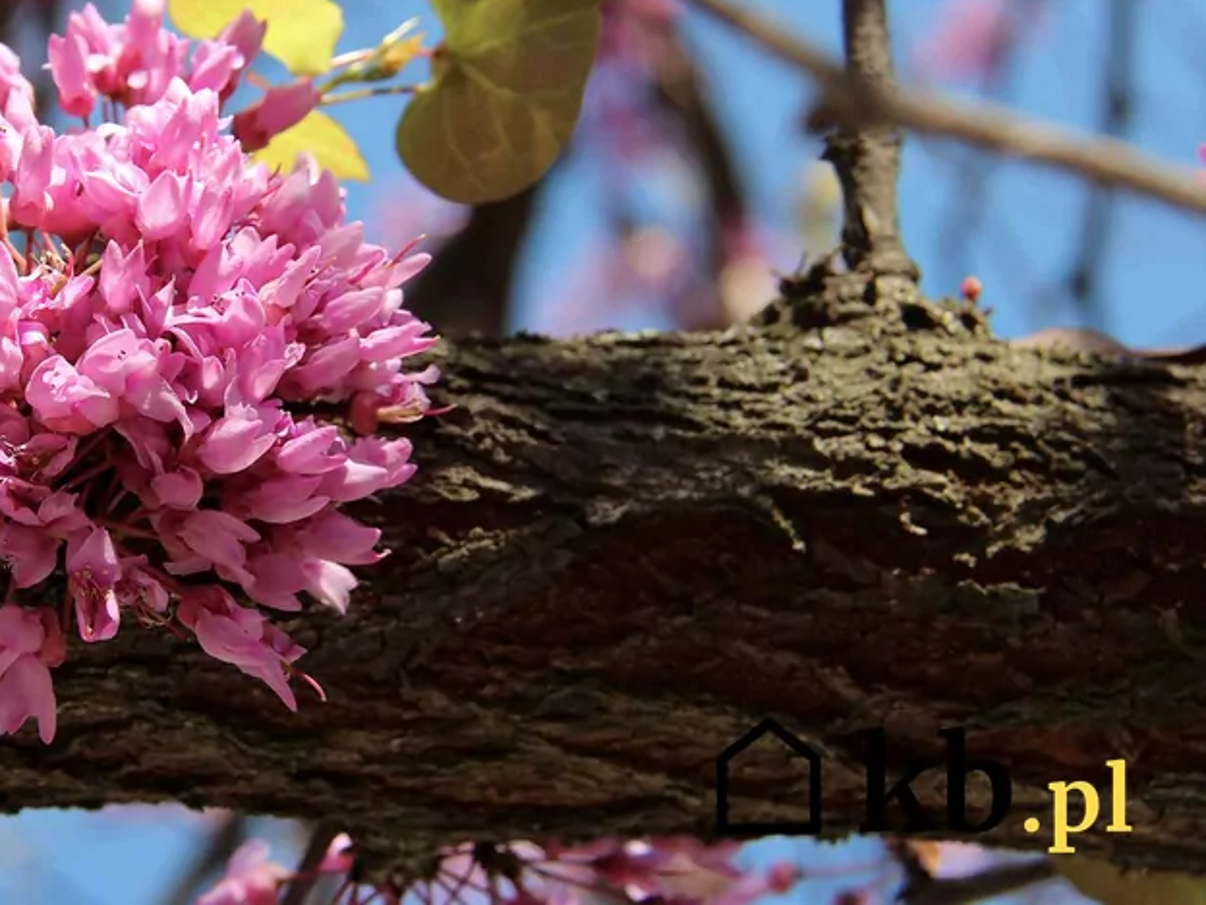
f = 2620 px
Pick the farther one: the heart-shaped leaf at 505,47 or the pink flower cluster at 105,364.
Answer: The heart-shaped leaf is the more distant one.
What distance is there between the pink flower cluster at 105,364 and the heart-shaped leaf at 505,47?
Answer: Best guess: 4.3 inches.
